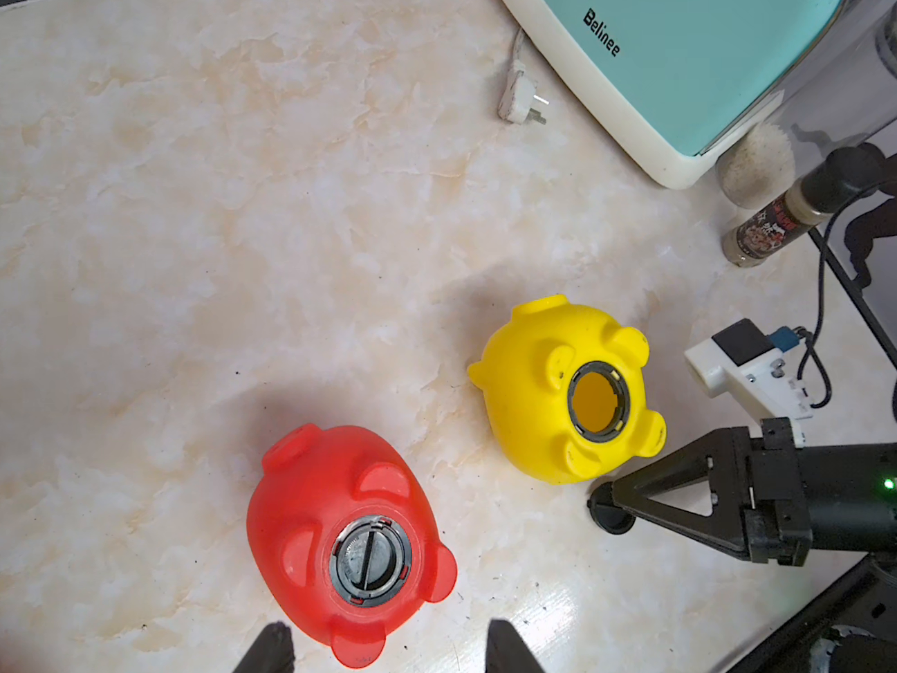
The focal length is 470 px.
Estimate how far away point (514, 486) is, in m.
0.360
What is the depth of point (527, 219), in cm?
41.6
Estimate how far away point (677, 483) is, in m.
0.316
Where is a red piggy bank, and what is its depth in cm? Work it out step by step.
Position in the image: (352, 557)
Edge pixels: (275, 445), (406, 620)
Apparent size = sqrt((406 - 275)^2 + (620 - 445)^2) = 219 px
Real size ≈ 11.3 cm
Depth = focal length * real size / apparent size = 470 * 11.3 / 219 = 24.3 cm
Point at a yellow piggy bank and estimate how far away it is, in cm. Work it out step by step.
Position in the image: (555, 375)
Edge pixels: (536, 301), (602, 474)
Apparent size = sqrt((602 - 536)^2 + (474 - 301)^2) = 185 px
Real size ≈ 11.0 cm
Depth = focal length * real size / apparent size = 470 * 11.0 / 185 = 27.9 cm
